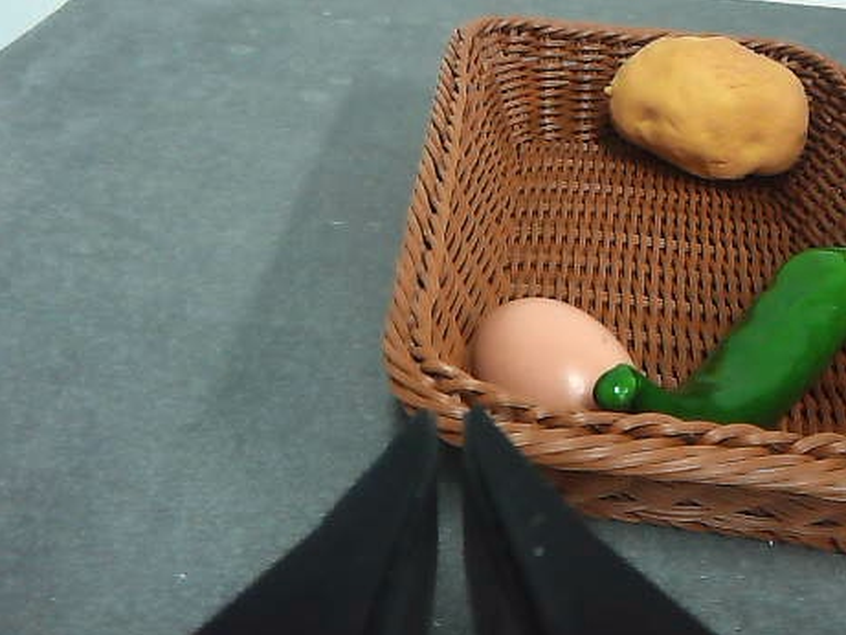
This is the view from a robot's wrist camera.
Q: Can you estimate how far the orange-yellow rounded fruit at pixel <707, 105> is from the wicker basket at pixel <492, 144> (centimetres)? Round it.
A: ~10 cm
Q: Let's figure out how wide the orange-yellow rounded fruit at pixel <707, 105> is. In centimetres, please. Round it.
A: ~6 cm
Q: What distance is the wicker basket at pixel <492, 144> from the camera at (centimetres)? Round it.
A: ~39 cm
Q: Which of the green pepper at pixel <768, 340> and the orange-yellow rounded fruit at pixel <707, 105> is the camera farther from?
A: the orange-yellow rounded fruit
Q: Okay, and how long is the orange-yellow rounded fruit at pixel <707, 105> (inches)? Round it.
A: ~4 in
